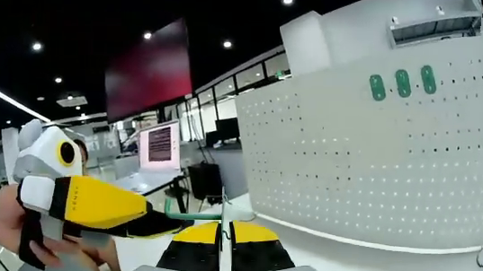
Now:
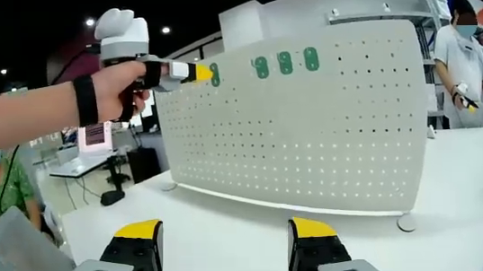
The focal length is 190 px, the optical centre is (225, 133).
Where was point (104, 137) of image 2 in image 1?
[171, 155]
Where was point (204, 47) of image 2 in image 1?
[267, 61]
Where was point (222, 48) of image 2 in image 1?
[286, 63]
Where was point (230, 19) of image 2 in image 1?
[292, 32]
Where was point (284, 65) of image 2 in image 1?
[402, 86]
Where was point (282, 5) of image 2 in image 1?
[342, 15]
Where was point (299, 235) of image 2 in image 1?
on the gripper
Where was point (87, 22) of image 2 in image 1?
[145, 35]
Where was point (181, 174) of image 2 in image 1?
[260, 203]
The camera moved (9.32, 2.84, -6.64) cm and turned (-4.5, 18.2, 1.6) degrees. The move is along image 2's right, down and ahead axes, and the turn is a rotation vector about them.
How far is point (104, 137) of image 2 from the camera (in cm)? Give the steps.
In image 1: (171, 155)
Lens distortion: too large to triangulate
Depth ~ 79.1 cm
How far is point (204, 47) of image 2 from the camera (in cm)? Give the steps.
In image 1: (267, 61)
Lens distortion: too large to triangulate
Depth ~ 397.6 cm
